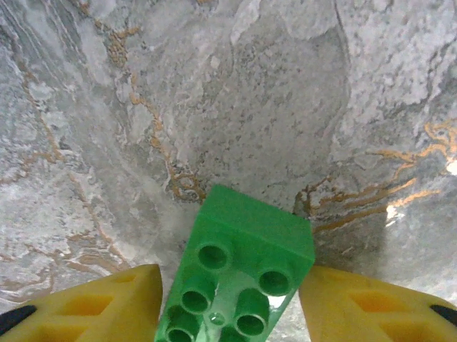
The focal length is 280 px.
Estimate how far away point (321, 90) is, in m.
0.072
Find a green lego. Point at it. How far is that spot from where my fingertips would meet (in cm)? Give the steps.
Where the fingertips would meet: pixel (232, 276), depth ≈ 9.3 cm
Green lego: pixel (248, 258), depth ≈ 7.1 cm
Forward = object depth - fingertip depth = 7.1 - 9.3 = -2.2 cm
Right of the fingertips ≈ 0.4 cm
Down from the fingertips ≈ -1.3 cm
Straight-line distance = sqrt(forward^2 + right^2 + down^2) = sqrt((-2.2)^2 + 0.4^2 + (-1.3)^2) = 2.6 cm
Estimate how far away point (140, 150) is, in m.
0.088
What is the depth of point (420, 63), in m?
0.066
